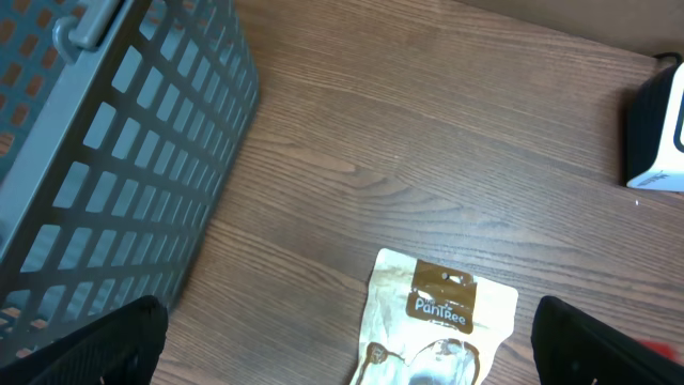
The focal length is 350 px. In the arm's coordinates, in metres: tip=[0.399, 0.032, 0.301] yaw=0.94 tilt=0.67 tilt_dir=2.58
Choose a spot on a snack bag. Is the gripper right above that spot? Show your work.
Snack bag: pixel (440, 311)
Where the gripper would land: (356, 279)
Gap right in the image ≈ 0.089 m
Gap up in the image ≈ -0.032 m
Image right, in the arm's axes = (cos(yaw), sin(yaw)) = (cos(0.94), sin(0.94)) = (0.590, 0.808)
Image up, in the arm's axes = (-sin(yaw), cos(yaw)) = (-0.808, 0.590)
Move = gap right × image right + gap up × image up = 0.089 × (0.590, 0.808) + (-0.032) × (-0.808, 0.590) = (0.078, 0.053) m
Goal = tip + move = (0.399, 0.032) + (0.078, 0.053) = (0.477, 0.085) m
Distance to move = √(0.078² + 0.053²) = 0.094 m
Lined up (within 0.02 m)? 0.094 ≥ 0.02, so no
